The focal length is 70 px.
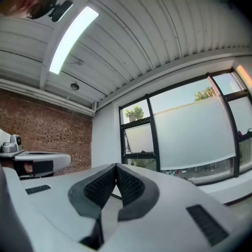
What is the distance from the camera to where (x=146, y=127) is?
73.11 inches

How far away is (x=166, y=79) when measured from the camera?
1.41 metres

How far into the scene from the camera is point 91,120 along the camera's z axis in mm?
2536

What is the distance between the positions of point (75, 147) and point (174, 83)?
3.11 meters

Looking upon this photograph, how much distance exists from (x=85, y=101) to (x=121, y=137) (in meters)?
1.70

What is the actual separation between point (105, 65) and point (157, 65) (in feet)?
3.74

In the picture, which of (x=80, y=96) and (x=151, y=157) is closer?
(x=151, y=157)

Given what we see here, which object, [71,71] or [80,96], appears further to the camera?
[80,96]

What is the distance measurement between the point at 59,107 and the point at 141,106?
2.35m

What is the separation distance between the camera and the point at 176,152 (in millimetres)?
1313

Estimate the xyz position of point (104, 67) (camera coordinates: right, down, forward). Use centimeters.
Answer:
(-41.7, -122.6, 129.1)

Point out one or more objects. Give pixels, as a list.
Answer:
- window screen [196,133]

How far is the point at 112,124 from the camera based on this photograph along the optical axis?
1967mm

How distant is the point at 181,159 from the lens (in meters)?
1.22

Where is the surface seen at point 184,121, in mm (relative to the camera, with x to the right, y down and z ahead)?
(1188, -97, 1328)

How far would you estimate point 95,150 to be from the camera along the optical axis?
84.51 inches

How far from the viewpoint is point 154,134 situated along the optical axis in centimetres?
156.5

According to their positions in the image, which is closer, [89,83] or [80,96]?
[89,83]
